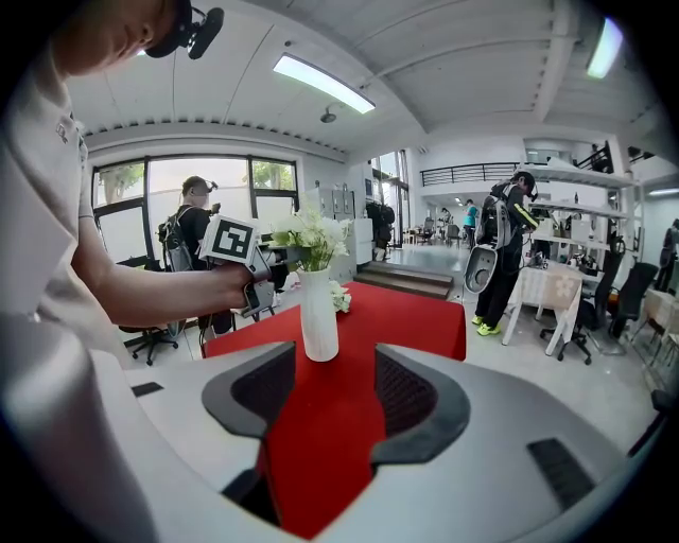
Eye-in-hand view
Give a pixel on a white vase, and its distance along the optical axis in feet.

[318, 313], 1 ft

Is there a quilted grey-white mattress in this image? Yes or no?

no

